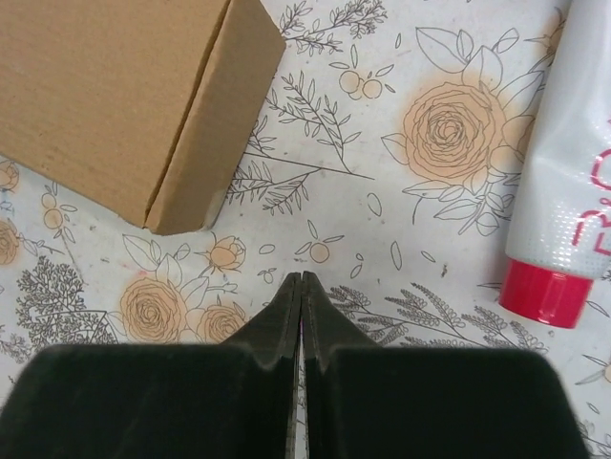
The red cap is approximately 2cm in width.
The box lies at roughly 13cm from the camera.
The red cap lies at roughly 13cm from the camera.
